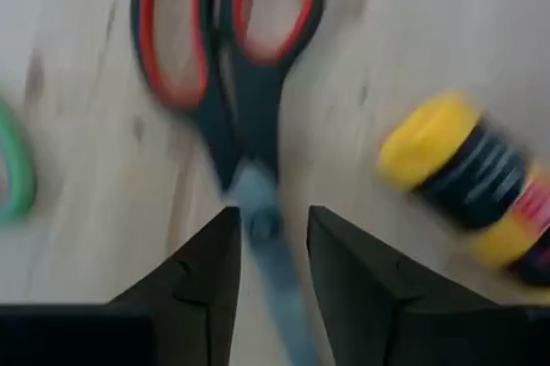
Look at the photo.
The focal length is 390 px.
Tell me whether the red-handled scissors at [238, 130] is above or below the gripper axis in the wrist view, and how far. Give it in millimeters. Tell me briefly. Just 14 mm up.
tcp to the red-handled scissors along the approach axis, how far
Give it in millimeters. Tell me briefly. Looks like 42 mm.
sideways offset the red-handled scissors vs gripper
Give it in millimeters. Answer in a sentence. It comes to 11 mm left.
